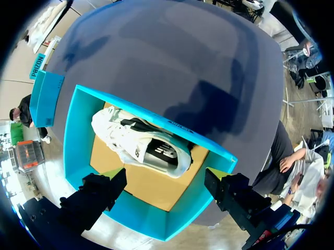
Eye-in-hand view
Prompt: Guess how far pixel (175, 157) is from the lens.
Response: roughly 26.0 cm

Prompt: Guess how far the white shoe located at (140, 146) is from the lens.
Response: roughly 20.3 cm

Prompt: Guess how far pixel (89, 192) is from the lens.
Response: roughly 5.0 cm

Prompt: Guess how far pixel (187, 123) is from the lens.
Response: roughly 29.5 cm

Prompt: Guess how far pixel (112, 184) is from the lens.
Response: roughly 7.1 cm

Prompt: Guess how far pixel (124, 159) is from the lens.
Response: roughly 21.3 cm

